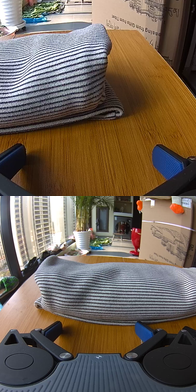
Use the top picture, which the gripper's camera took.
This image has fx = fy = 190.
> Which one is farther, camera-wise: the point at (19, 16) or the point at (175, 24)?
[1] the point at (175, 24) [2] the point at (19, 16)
2
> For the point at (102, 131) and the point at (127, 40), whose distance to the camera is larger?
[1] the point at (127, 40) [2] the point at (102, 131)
1
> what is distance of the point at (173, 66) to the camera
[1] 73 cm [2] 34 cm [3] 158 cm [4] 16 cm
1
